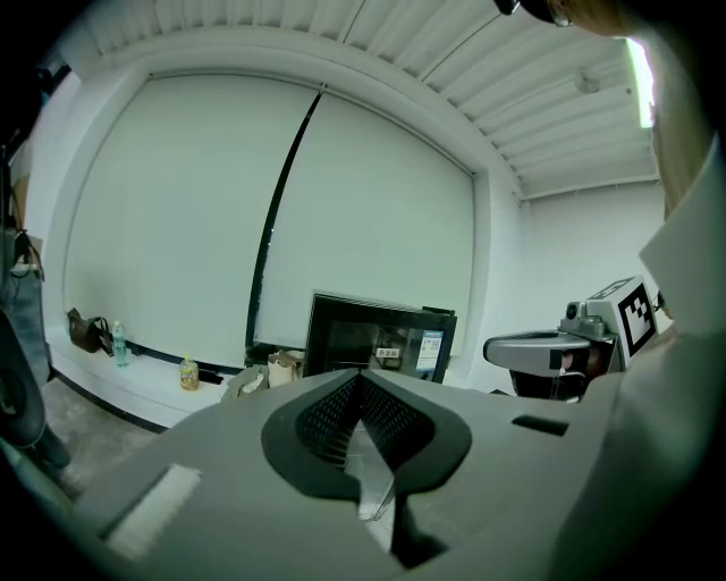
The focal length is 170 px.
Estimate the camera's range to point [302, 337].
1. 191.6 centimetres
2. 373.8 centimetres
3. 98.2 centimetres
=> 3
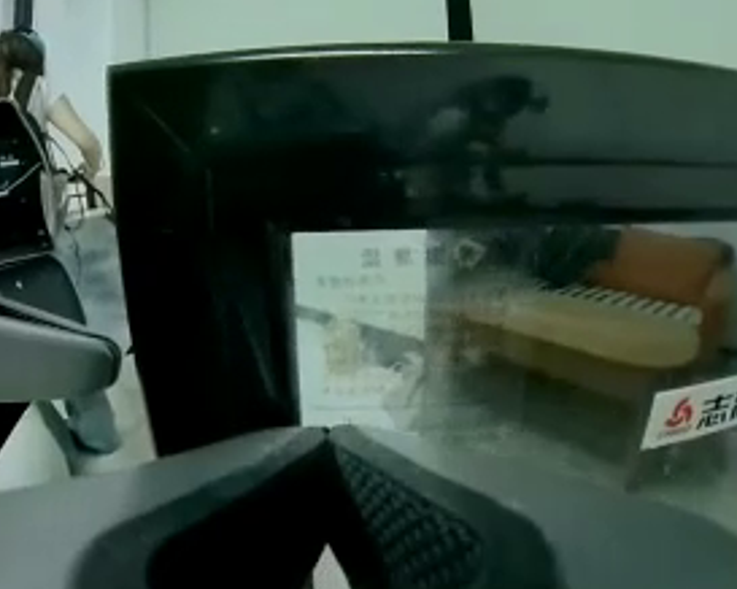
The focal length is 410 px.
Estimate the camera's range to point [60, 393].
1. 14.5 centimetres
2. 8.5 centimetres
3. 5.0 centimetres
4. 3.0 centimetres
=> 1
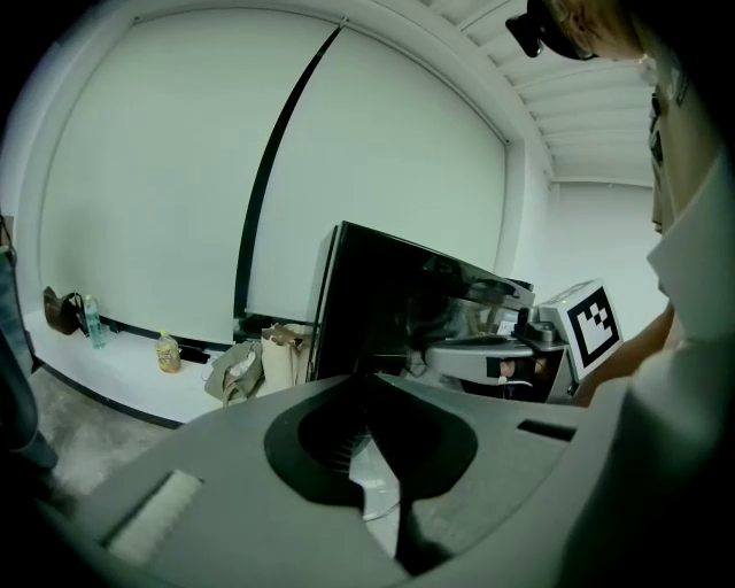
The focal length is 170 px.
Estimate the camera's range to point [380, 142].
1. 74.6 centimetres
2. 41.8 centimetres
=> 1
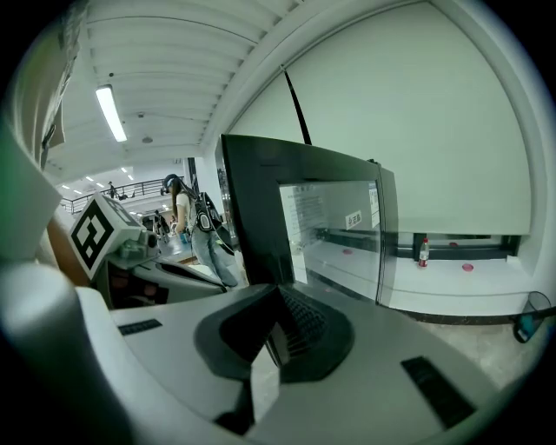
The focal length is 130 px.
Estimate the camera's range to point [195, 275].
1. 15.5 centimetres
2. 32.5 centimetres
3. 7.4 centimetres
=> 1
